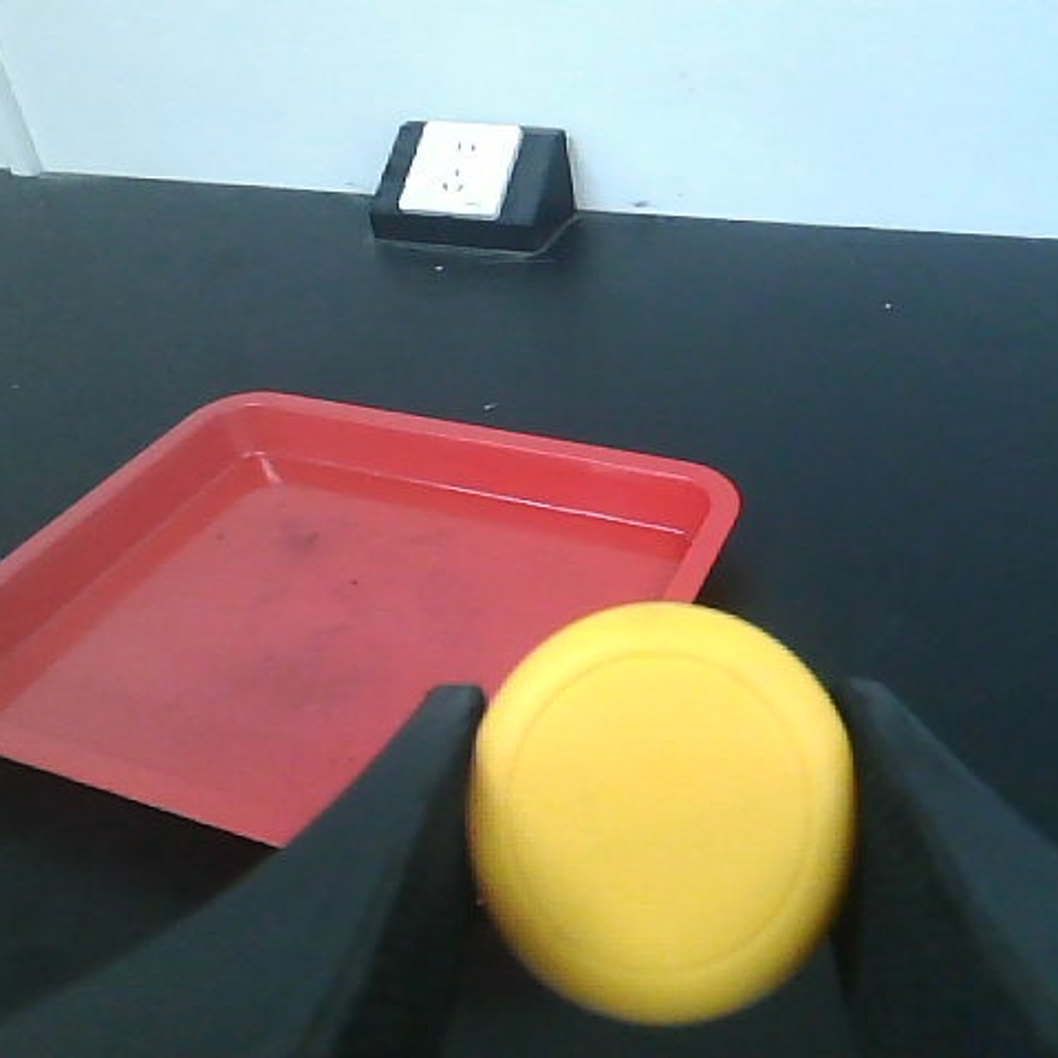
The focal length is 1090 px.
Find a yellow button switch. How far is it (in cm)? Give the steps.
Pixel: (664, 776)
Edge pixels: (470, 813), (851, 813)
Span in pixels = 851 - 470 = 381 px
Physical span ≈ 3.5 cm
Depth = focal length * physical span / span in pixels = 1090 * 3.5 / 381 = 10.0 cm
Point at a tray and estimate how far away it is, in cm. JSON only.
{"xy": [203, 649], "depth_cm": 51.5}
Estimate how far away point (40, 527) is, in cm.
60.8
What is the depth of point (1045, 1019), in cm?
6.5
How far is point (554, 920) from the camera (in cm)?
7.4
